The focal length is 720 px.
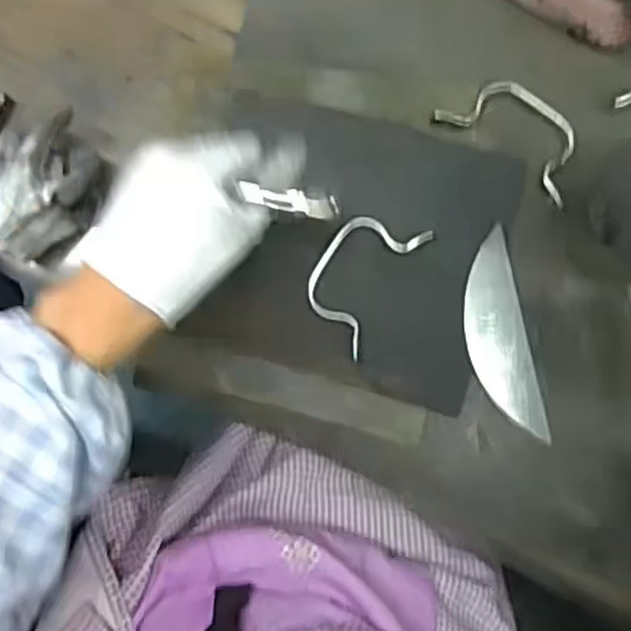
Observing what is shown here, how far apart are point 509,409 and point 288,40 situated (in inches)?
11.72

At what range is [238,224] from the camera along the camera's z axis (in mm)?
353

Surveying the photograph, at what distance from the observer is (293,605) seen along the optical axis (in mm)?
460

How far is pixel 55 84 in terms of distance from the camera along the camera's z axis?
0.513 meters

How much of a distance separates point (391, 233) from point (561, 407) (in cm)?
16.1

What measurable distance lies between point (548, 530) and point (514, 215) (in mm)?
206

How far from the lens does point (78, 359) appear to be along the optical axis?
33.6 cm

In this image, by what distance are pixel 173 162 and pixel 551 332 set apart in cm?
28.7

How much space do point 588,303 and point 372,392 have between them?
15.6 cm

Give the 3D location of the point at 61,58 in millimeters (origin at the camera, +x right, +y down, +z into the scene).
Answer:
(-193, -195, 514)

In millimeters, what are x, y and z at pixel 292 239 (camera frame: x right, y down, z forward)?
(-17, -53, 479)

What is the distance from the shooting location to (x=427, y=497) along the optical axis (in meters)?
0.504

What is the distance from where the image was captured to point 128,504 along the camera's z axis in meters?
0.523

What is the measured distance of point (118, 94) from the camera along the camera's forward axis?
0.508 m

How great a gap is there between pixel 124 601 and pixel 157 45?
38.2 centimetres

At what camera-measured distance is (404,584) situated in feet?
1.690

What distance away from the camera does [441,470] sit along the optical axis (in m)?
0.499

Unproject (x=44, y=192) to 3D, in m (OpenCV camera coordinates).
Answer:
(-0.174, -0.079, 0.439)
